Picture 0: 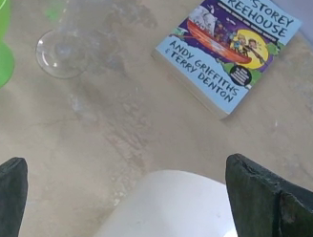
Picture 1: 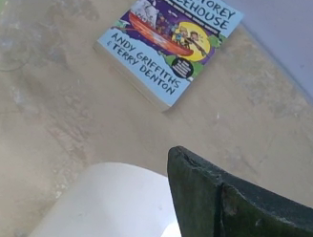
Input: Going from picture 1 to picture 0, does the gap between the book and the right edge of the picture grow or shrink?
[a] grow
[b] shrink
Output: [b]
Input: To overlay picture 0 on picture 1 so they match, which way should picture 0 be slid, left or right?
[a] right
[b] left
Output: [b]
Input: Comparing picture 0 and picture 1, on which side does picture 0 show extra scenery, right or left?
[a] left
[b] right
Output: [a]
